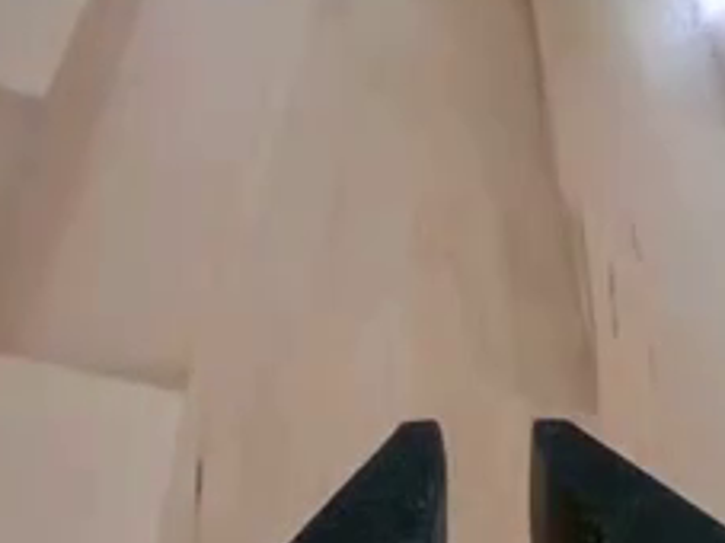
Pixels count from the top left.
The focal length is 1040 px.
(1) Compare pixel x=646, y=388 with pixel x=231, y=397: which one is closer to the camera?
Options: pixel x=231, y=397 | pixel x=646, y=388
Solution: pixel x=231, y=397
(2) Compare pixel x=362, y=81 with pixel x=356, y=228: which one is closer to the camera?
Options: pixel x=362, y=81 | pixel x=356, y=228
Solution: pixel x=356, y=228
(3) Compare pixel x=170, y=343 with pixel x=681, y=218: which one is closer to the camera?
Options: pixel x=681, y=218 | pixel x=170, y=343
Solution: pixel x=170, y=343
